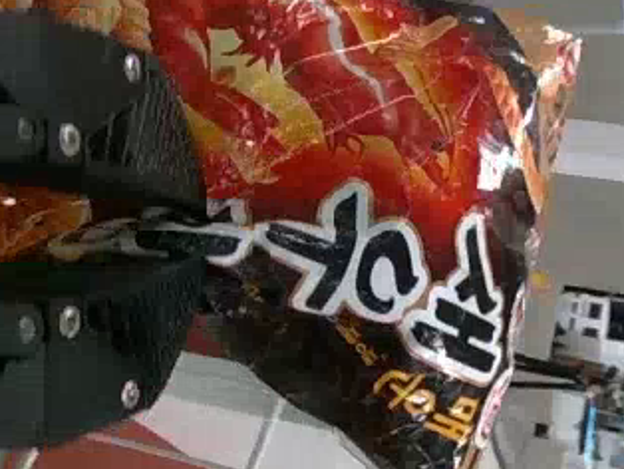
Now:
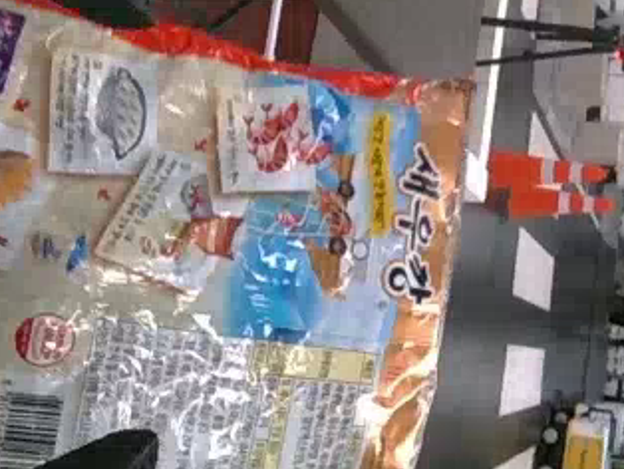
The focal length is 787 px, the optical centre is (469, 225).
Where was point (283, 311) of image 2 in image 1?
out of view
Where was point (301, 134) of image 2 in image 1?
out of view
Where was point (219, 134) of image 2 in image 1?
out of view
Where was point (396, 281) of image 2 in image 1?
out of view
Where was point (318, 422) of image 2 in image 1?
out of view
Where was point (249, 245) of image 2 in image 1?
out of view
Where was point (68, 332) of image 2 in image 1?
out of view
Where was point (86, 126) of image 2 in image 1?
out of view
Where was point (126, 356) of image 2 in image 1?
out of view
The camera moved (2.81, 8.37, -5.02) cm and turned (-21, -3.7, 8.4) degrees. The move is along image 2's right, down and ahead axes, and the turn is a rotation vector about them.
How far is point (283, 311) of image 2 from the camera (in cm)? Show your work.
In image 1: out of view, so can't triangulate
Estimated depth ≈ 24.7 cm
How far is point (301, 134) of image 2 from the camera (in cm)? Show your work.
In image 1: out of view, so can't triangulate
Estimated depth ≈ 25.5 cm
